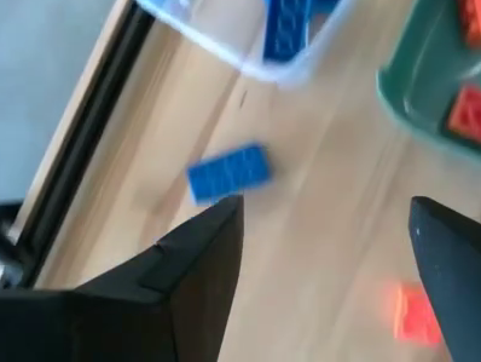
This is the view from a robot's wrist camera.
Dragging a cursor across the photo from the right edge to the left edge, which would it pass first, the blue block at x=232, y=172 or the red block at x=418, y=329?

The red block.

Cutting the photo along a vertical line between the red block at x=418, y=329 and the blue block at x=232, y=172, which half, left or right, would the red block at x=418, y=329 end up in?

Right.

